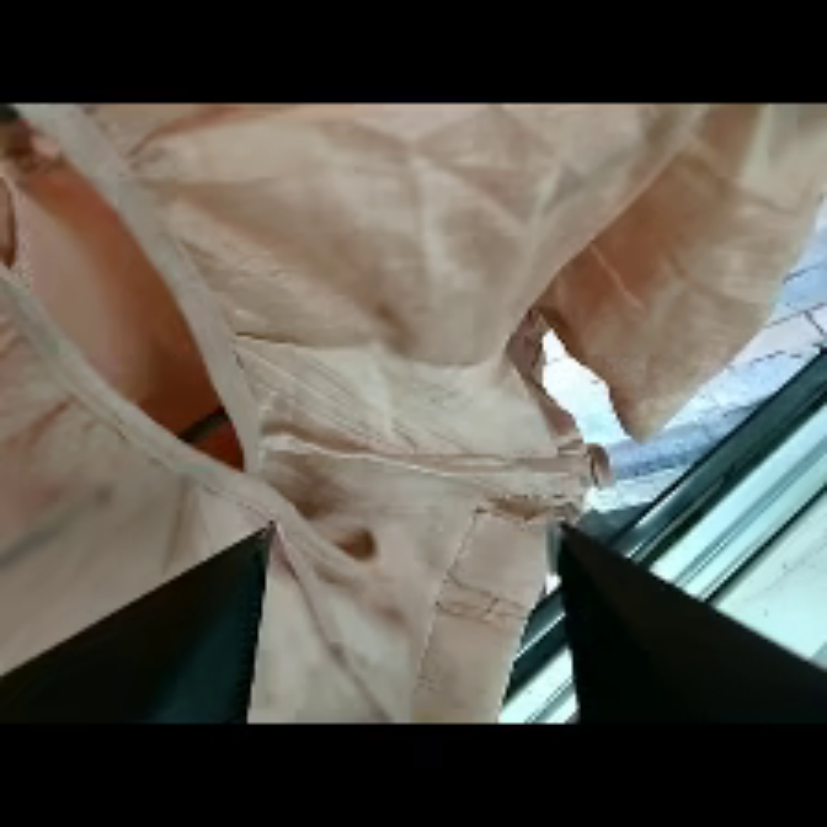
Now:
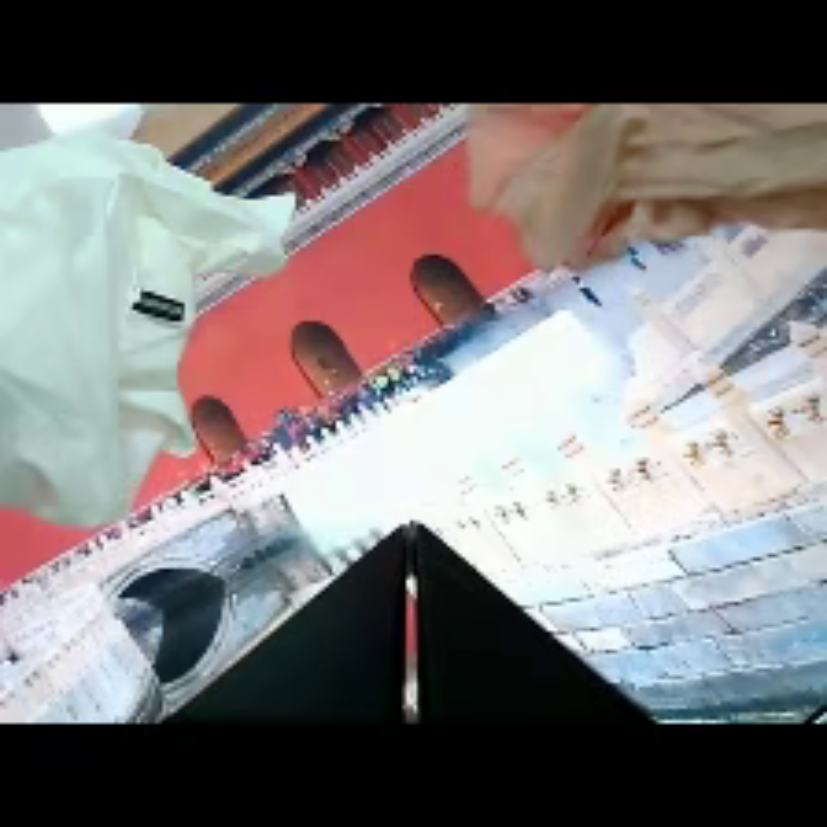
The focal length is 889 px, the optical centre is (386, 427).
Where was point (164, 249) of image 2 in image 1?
out of view
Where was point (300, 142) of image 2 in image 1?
out of view
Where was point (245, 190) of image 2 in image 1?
out of view
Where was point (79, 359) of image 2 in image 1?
out of view
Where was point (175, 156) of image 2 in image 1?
out of view
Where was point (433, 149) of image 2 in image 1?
out of view
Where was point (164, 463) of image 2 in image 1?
out of view
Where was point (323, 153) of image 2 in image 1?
out of view
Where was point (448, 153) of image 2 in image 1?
out of view
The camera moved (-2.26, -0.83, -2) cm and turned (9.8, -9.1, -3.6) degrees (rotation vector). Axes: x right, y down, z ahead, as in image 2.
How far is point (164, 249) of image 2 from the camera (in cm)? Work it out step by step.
In image 1: out of view, so can't triangulate
Depth ≈ 60.6 cm
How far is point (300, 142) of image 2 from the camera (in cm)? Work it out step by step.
In image 1: out of view, so can't triangulate
Depth ≈ 69.1 cm
